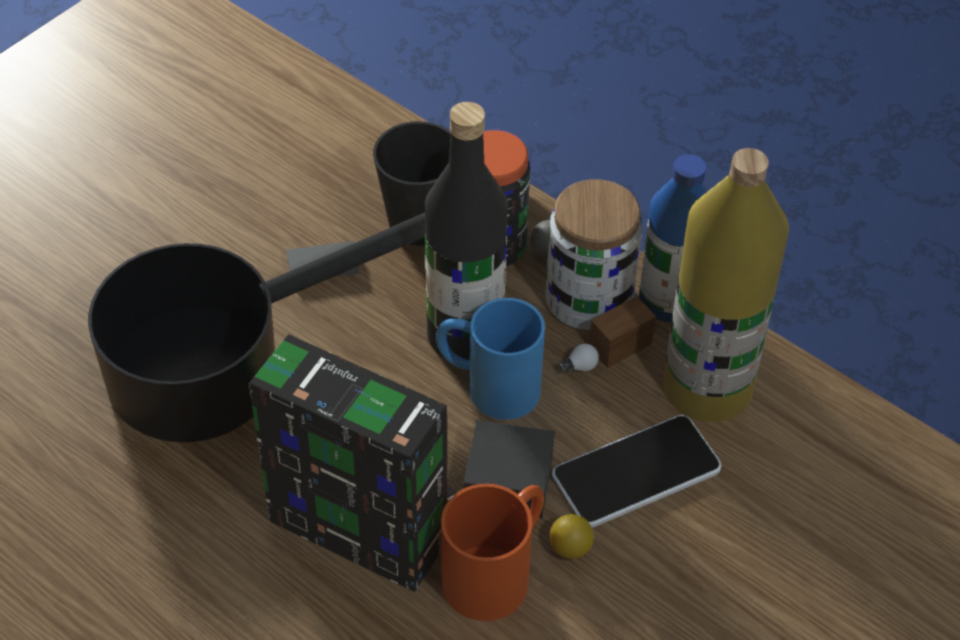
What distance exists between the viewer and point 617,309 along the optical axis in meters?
1.701

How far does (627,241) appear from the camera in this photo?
1.651m

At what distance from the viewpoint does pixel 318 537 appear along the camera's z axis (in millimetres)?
1565

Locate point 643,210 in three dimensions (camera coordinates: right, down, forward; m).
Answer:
(0.252, -0.169, 2.690)

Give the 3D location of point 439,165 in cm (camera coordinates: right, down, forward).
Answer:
(-4.2, -15.9, 180.0)

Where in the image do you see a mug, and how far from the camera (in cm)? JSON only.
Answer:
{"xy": [499, 372], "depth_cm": 161.2}

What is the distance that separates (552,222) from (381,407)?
0.340m

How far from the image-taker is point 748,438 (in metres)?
1.658

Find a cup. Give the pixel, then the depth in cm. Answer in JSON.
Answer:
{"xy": [410, 162], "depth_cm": 180.5}

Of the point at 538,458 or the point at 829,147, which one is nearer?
the point at 538,458

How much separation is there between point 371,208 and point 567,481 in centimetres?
40.0

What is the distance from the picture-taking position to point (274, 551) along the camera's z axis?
5.160 ft

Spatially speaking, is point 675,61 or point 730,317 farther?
point 675,61

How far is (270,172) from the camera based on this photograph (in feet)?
6.138

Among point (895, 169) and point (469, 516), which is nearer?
point (469, 516)

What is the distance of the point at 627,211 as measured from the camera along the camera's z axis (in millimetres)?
1659

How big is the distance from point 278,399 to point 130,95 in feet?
2.124

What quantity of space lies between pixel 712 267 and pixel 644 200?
3.961ft

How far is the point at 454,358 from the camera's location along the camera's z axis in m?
1.676
